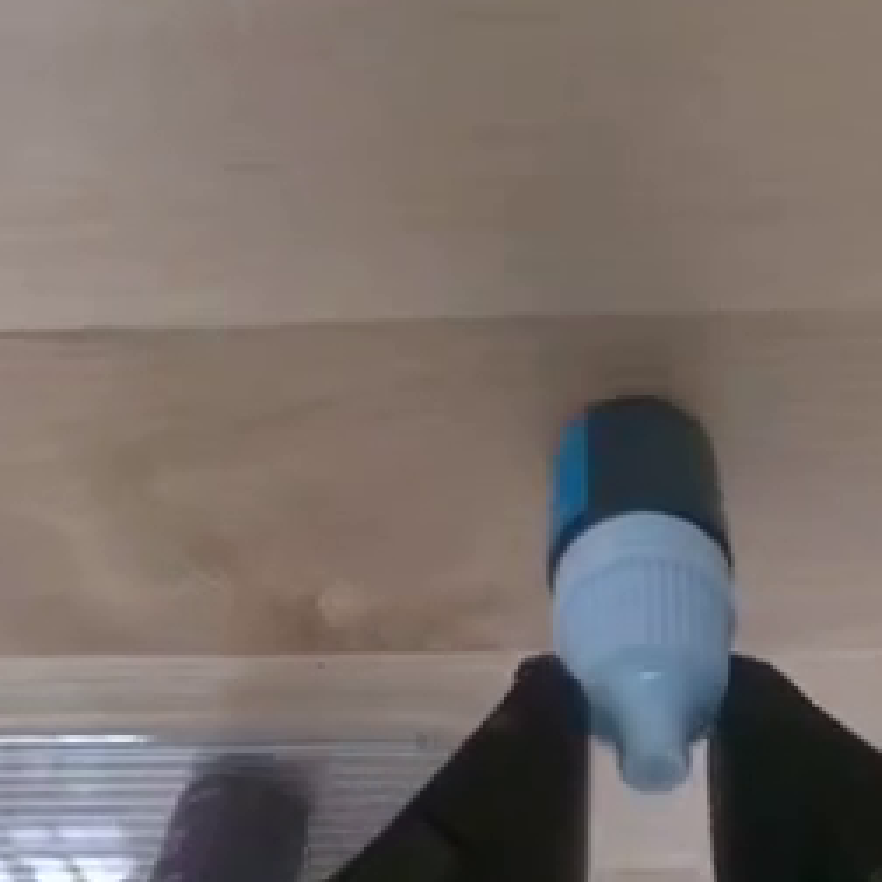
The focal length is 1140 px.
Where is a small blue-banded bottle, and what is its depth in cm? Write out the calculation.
Location: (642, 544)
Edges: (555, 599), (730, 589)
Size in pixels = √((730 − 555)² + (599 − 589)²) = 175 px
Actual size ≈ 1.6 cm
Depth = focal length × actual size ÷ size in pixels = 1140 × 1.6 ÷ 175 = 10.4 cm
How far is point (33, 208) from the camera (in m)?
0.119
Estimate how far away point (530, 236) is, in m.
0.118
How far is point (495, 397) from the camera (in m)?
0.129
